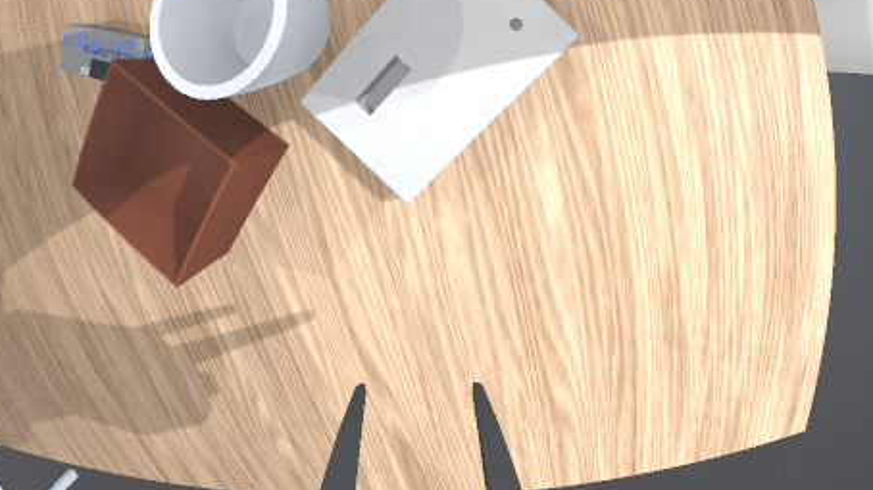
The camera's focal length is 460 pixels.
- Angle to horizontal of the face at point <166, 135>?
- 0°
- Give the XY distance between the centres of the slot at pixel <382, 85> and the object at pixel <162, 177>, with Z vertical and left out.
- 4.0 inches
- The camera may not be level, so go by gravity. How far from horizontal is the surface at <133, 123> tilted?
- 90°
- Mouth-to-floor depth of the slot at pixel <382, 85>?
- 0.4 inches
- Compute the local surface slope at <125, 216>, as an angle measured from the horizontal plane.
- 90°
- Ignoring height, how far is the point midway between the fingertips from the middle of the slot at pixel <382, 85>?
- 3.5 inches
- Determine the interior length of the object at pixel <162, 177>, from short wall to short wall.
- 2.9 inches
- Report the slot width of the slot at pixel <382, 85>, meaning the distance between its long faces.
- 0.3 inches
